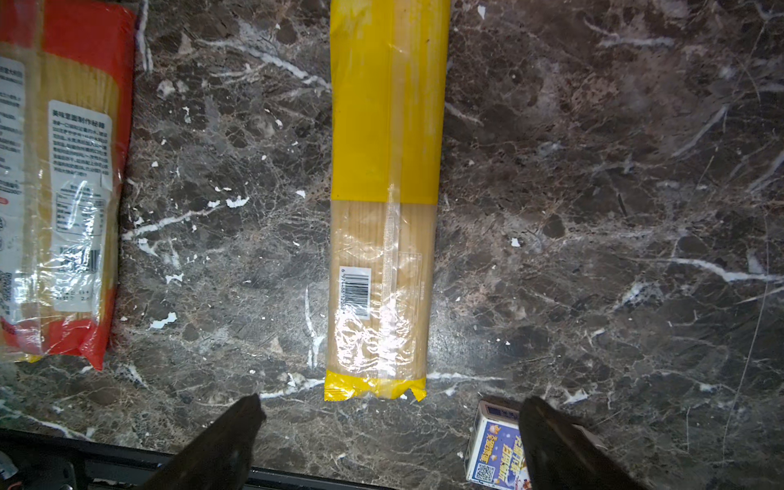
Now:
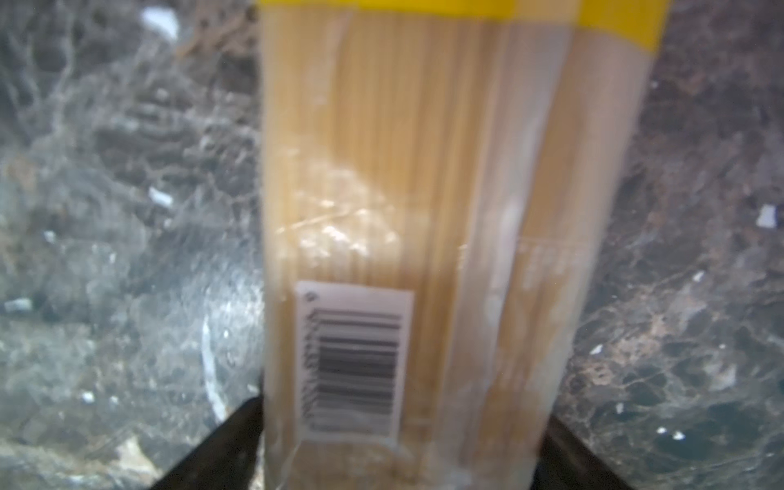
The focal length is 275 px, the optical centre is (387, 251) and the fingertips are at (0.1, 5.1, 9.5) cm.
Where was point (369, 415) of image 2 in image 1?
[361, 308]
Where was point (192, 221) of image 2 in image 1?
[305, 251]
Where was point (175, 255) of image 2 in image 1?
[299, 263]
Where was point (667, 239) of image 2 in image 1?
[475, 252]
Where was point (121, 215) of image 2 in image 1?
[283, 250]
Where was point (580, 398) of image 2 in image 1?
[455, 322]
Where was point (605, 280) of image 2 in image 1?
[455, 269]
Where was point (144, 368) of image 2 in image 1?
[284, 306]
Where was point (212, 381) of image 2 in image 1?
[307, 312]
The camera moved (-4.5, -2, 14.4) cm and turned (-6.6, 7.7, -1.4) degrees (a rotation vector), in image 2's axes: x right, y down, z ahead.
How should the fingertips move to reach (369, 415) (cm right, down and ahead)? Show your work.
Same point in image 1: (361, 308)
Lens distortion: small
Corrected for the turn = (361, 308) rotated by (6.6, -7.7, 1.4) degrees = (323, 275)
Disparity in y = 275 - 415 = -140 px
Pixels from centre = 275 - 251 = 24 px
Depth = (focal length * move down - pixels from centre * move ahead) / disparity = (275 * (-2) - 24 * 14.4) / (-140) = (-550 - 345.6) / (-140) = -895.6 / (-140) = 6.4 cm
Right of the camera ≈ -0.4 cm
Down from the camera ≈ 3.6 cm
Offset = (right, down, depth) - fingertips = (-0.4, 3.6, 6.4) - (0.1, 5.1, 9.5) = (-0.5, -1.5, -3.1) cm
Would closing now pinch that exact spot? no
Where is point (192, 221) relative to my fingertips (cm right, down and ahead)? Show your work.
Same point in image 1: (305, 251)
Lens distortion: small
Corrected for the turn = (305, 251) rotated by (6.6, -7.7, 1.4) degrees = (262, 216)
Disparity in x = 262 - 192 = 70 px
Pixels from centre = 262 - 387 = -125 px
Depth = (focal length * move right - pixels from centre * move ahead) / disparity = (275 * (-4.5) - (-125) * 14.4) / 70 = (-1237.5 - (-1800)) / 70 = 562.5 / 70 = 8.0 cm
Right of the camera = (x - centre x) * depth / focal length = (192 - 387) * 8.0 / 275 = -5.7 cm
Down from the camera = (y - centre y) * depth / focal length = (221 - 251) * 8.0 / 275 = -0.9 cm
Offset = (right, down, depth) - fingertips = (-5.7, -0.9, 8.0) - (0.1, 5.1, 9.5) = (-5.8, -6.0, -1.5) cm
Would closing now pinch that exact spot? no
